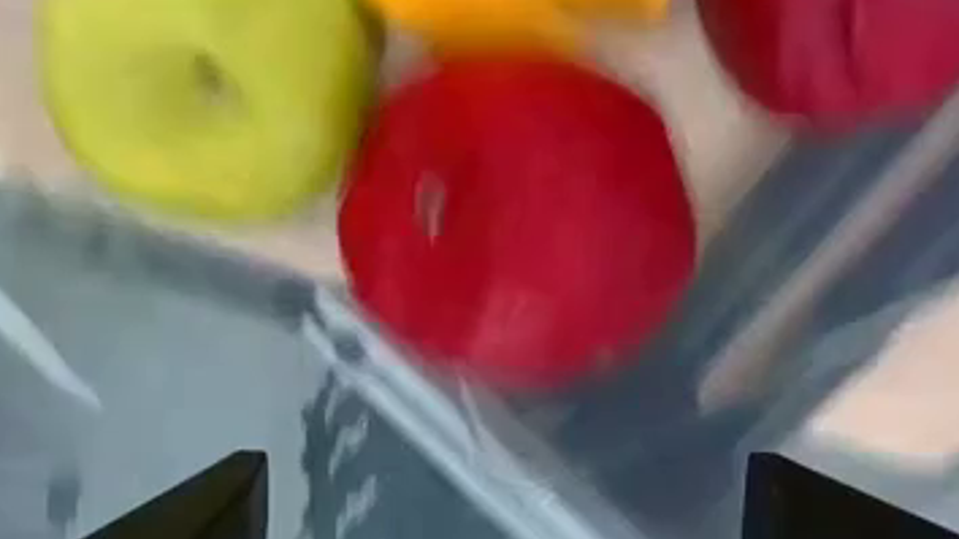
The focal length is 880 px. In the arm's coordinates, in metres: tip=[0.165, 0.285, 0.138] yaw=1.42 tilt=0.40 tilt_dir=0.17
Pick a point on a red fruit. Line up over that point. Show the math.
Red fruit: at (518, 212)
Spot straight below the gripper: (437, 195)
Gap right in the image ≈ 0.013 m
Gap up in the image ≈ 0.001 m
Image right, in the arm's axes = (cos(yaw), sin(yaw)) = (cos(1.42), sin(1.42)) = (0.150, 0.989)
Image up, in the arm's axes = (-sin(yaw), cos(yaw)) = (-0.989, 0.150)
Move = gap right × image right + gap up × image up = 0.013 × (0.150, 0.989) + 0.001 × (-0.989, 0.150) = (0.001, 0.013) m
Target = tip + move = (0.165, 0.285) + (0.001, 0.013) = (0.166, 0.298) m
Distance to move = √(0.001² + 0.013²) = 0.013 m
Lined up to begin with (within 0.02 m)? 0.013 < 0.02, so yes
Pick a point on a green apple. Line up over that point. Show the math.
Green apple: at (209, 20)
Spot straight below the gripper: (437, 195)
Gap right in the image ≈ -0.037 m
Gap up in the image ≈ 0.028 m
Image right, in the arm's axes = (cos(yaw), sin(yaw)) = (cos(1.42), sin(1.42)) = (0.150, 0.989)
Image up, in the arm's axes = (-sin(yaw), cos(yaw)) = (-0.989, 0.150)
Move = gap right × image right + gap up × image up = -0.037 × (0.150, 0.989) + 0.028 × (-0.989, 0.150) = (-0.033, -0.032) m
Target = tip + move = (0.165, 0.285) + (-0.033, -0.032) = (0.132, 0.253) m
Distance to move = √((-0.033)² + (-0.032)²) = 0.046 m
Lined up to begin with (within 0.02 m)? 0.046 ≥ 0.02, so no
